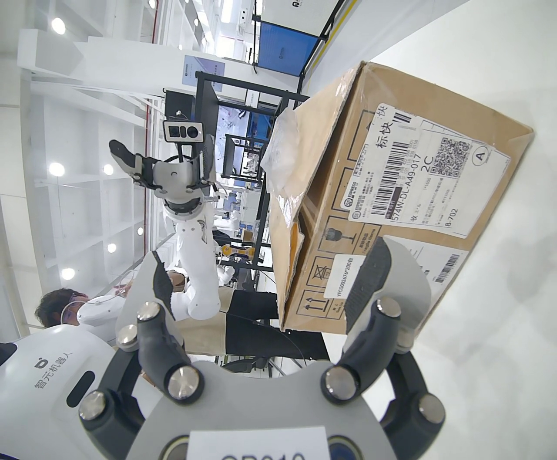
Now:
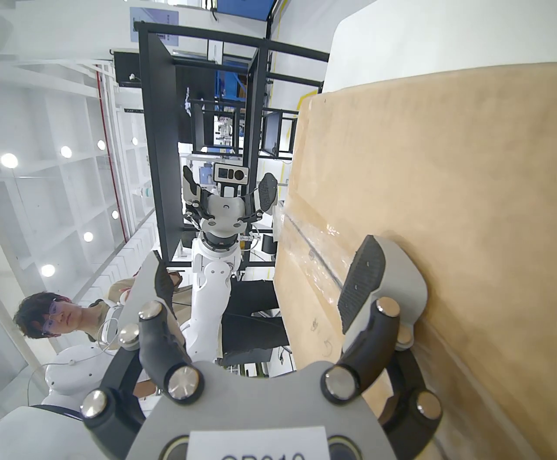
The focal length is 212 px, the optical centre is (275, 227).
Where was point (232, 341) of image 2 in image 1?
[232, 339]
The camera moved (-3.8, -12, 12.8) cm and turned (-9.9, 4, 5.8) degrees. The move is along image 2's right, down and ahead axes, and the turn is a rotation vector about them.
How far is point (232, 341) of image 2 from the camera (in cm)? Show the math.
In image 1: (232, 339)
Lens distortion: small
With the camera's turn undone = (232, 339) rotated by (9.9, -4, -5.8) degrees = (229, 301)
Parallax in y = 301 − 341 = -40 px
Pixels from centre = 301 − 227 = 74 px
Depth = (focal length × move down − pixels from centre × move ahead) / parallax = (212 × (-12) − 74 × 12.8) / (-40) = (-2544 − 947.2) / (-40) = -3491.2 / (-40) = 87.3 cm
